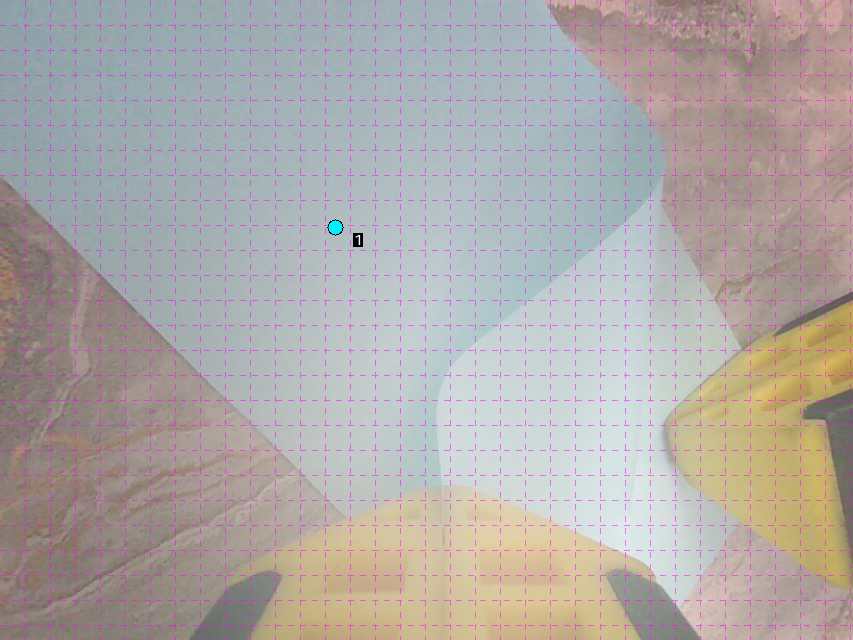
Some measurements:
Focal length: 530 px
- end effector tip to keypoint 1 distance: 0.05m
